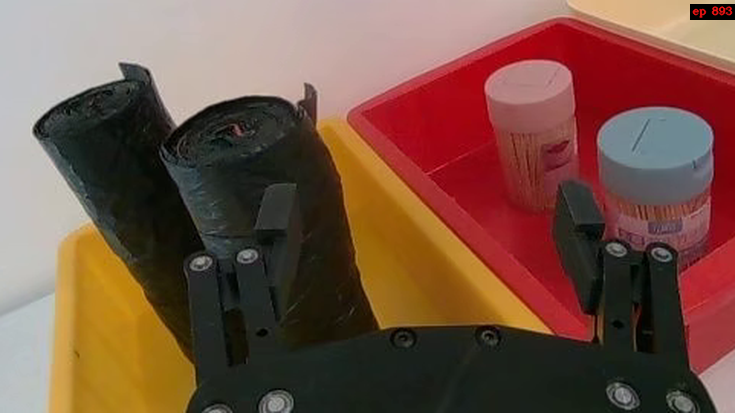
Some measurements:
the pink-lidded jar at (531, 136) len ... 4 in
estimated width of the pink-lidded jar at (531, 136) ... 2 in
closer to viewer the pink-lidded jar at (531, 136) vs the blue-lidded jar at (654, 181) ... The blue-lidded jar
